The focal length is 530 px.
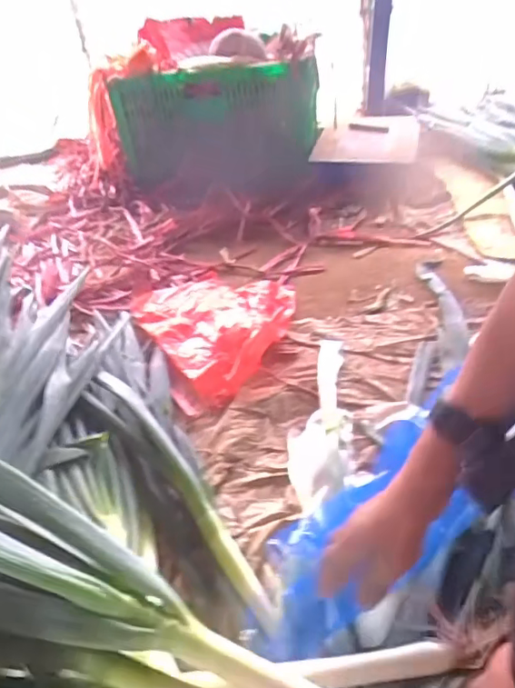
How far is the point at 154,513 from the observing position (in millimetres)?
695

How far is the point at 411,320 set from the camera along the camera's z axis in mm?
989

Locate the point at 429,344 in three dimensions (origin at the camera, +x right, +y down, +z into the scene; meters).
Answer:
(0.297, 0.002, 0.918)

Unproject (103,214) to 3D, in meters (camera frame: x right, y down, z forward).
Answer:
(-0.432, -0.360, 1.487)

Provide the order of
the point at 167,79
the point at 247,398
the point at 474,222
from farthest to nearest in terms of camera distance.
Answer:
the point at 167,79, the point at 474,222, the point at 247,398

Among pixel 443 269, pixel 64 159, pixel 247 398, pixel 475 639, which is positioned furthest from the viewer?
pixel 64 159

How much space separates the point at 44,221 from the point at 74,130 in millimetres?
979

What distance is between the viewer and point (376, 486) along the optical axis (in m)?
0.702

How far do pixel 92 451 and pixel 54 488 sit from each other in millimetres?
72

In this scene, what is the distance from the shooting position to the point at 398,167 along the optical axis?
1.349m

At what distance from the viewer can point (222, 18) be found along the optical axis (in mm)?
1913

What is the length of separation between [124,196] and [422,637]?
1.328 meters

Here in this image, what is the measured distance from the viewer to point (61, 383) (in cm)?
78.2

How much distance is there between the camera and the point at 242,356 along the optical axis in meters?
0.902

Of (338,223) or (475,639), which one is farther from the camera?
(338,223)

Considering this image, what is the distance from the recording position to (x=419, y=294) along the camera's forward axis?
3.434 ft

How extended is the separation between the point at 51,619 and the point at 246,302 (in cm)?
66.5

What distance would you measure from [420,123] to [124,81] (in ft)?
2.645

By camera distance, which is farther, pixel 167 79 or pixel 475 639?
pixel 167 79

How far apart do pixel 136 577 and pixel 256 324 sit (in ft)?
1.702

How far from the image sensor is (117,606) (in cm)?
46.5

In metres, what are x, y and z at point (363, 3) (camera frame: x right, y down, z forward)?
(0.323, -1.035, 1.648)

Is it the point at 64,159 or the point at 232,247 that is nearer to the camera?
the point at 232,247
